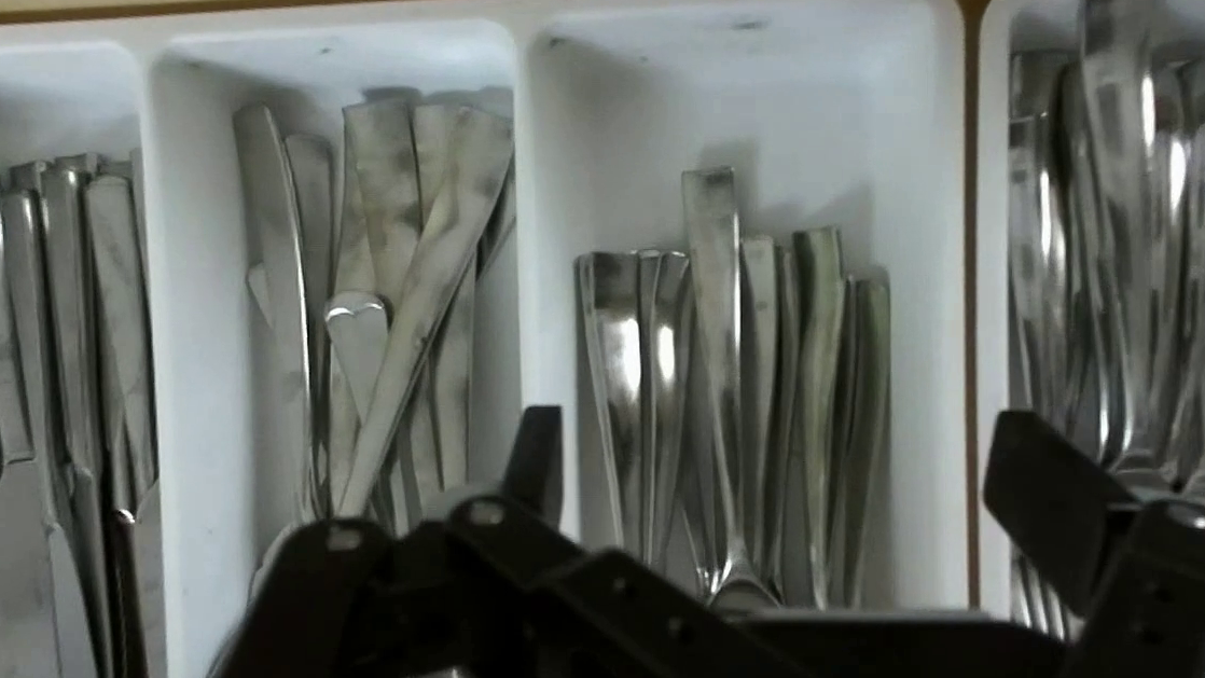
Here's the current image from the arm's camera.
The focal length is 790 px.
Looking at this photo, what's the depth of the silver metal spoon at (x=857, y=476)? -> 0.254m
